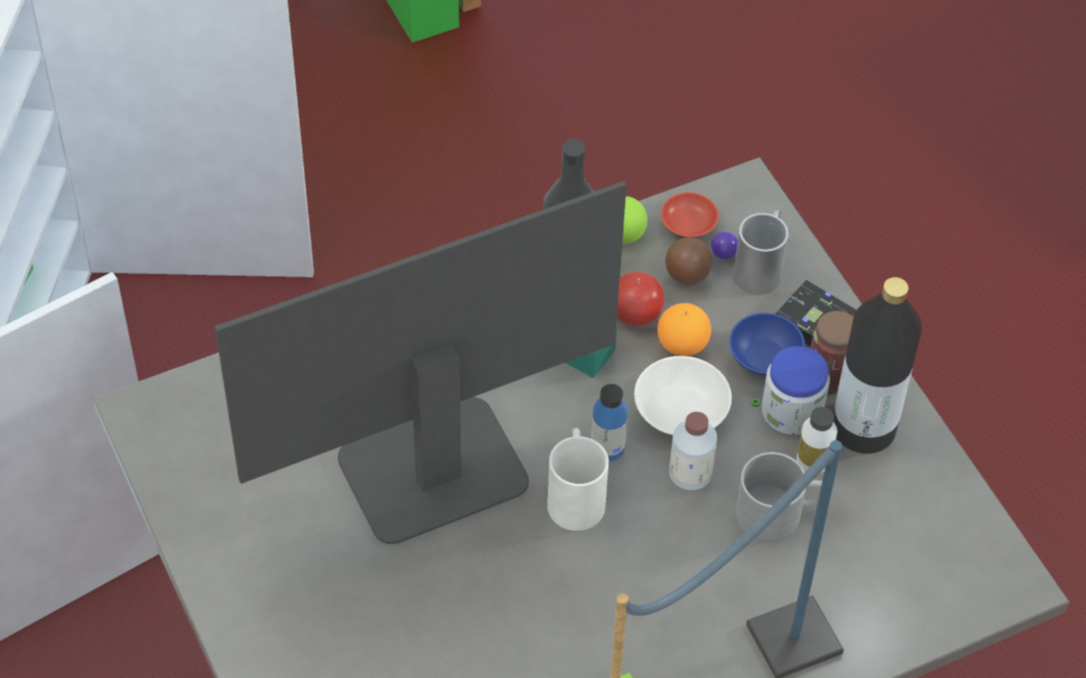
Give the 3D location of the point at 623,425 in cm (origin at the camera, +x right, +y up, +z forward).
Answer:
(10.5, -11.3, 309.4)

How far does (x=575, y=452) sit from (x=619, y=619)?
379 millimetres

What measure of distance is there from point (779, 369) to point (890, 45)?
1.509m

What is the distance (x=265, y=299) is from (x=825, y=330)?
1271 mm

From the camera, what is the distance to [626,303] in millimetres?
3236

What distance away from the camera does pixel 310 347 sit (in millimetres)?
2795

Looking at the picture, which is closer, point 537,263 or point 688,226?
point 537,263

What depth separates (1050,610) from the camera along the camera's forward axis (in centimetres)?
303.3

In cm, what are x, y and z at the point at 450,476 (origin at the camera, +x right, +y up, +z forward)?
(-12.2, -18.2, 310.7)

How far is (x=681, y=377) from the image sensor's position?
322.2 cm

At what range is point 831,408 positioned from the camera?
3.210 m

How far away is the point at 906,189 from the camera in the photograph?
4255mm

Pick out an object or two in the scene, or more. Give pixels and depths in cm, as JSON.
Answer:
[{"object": "bottle", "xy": [692, 452], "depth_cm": 305.9}]

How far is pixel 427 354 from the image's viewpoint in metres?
2.905

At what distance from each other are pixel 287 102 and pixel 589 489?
103.6 centimetres

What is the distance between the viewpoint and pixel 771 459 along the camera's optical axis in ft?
10.098

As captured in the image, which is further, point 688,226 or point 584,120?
point 584,120

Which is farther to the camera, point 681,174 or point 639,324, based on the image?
point 681,174
